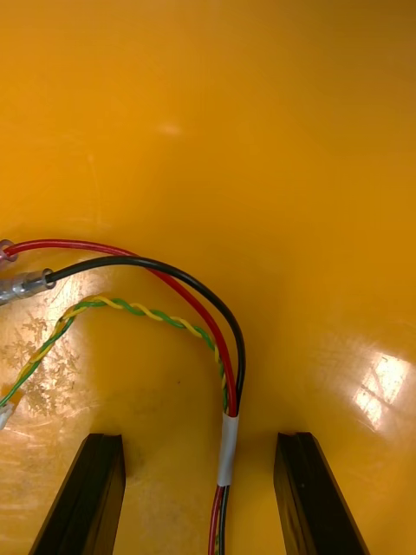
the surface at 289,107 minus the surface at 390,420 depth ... -2.5cm
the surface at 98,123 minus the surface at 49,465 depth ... -2.7cm
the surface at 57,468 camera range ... 10.1cm
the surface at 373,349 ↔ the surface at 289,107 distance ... 6.5cm
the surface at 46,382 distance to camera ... 9.3cm
